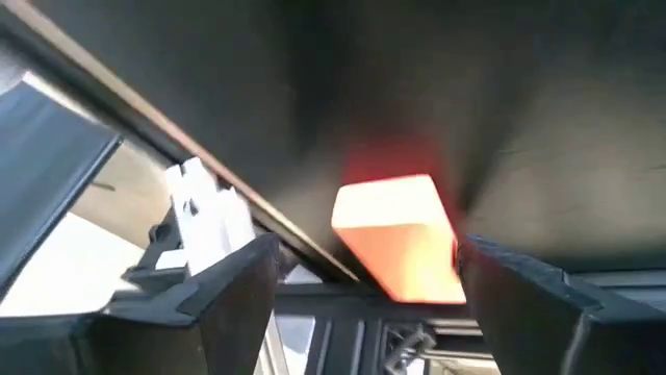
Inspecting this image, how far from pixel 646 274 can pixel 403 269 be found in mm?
90

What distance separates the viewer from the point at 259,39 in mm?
81

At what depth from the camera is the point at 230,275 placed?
0.243 ft

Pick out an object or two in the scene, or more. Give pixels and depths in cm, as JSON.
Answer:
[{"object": "smooth red block", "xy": [401, 242], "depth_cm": 11.0}]

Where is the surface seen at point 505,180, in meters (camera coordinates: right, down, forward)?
(0.051, -0.002, 0.104)

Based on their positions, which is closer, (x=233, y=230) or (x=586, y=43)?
(x=586, y=43)

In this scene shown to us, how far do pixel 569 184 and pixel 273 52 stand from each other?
0.302 feet

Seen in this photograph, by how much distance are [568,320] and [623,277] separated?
0.310 ft

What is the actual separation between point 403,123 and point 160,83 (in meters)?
0.07

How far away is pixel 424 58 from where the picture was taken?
7.7 centimetres

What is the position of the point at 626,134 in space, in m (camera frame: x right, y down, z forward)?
(0.070, -0.013, 0.082)

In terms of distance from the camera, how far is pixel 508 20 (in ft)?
0.22

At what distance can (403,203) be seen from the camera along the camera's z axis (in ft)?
0.35

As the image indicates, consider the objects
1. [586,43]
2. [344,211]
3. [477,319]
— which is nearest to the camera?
[586,43]

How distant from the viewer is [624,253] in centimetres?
12.2

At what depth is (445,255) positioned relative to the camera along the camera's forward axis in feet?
0.37

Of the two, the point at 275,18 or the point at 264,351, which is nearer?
the point at 275,18

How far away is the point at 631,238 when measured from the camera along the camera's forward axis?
11.4cm
